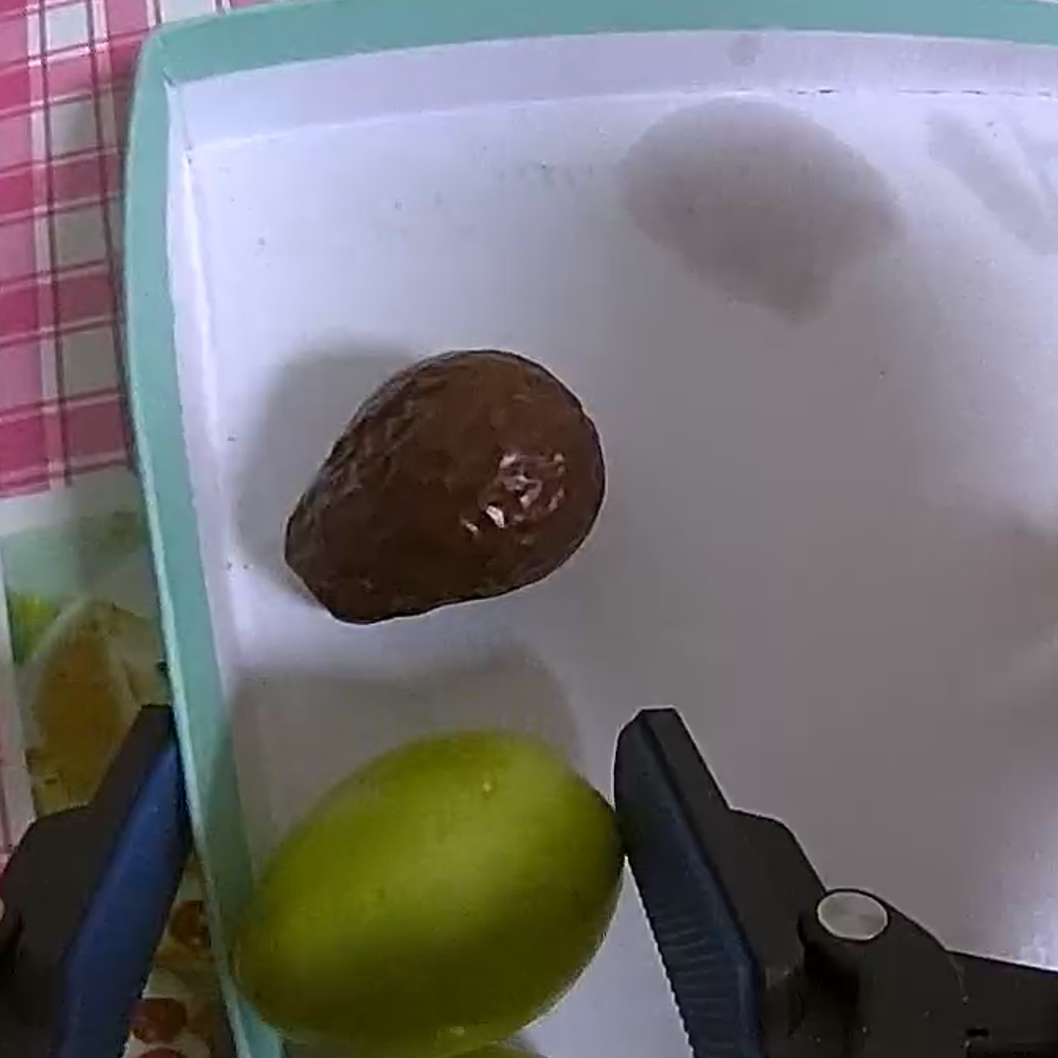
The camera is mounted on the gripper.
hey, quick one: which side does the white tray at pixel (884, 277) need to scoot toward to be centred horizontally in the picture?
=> Left
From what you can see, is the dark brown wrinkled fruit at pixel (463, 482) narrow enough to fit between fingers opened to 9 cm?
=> Yes
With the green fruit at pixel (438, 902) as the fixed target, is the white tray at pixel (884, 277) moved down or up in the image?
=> Down
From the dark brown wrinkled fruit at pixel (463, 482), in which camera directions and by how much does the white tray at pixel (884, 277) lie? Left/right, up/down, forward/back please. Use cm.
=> 8.5 cm right, 3.9 cm up and 4.7 cm forward
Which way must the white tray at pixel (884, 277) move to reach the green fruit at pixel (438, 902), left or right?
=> Left
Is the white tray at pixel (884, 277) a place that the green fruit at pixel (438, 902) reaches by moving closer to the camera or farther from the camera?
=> Farther
